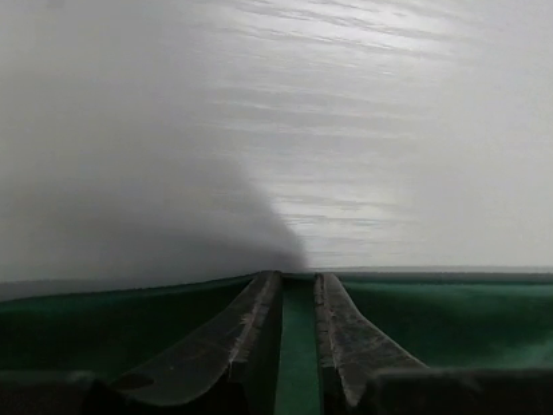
How far off is the spot at <426, 256> from whoever took this picture in m? Number only.
=> 0.167
How far off is the spot at <401, 85> from whoever took this picture in m? Number only.
=> 0.140
How far off is the spot at <105, 31> from whoever took this picture in m? Number only.
=> 0.111
